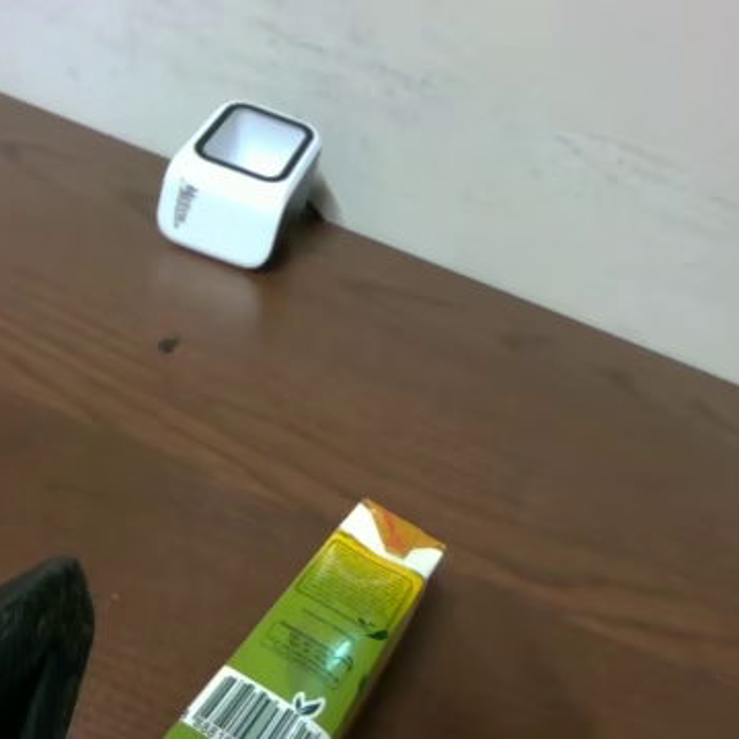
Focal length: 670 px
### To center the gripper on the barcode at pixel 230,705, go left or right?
Left for the barcode at pixel 230,705.

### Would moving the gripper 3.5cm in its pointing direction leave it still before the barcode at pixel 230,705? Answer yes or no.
yes

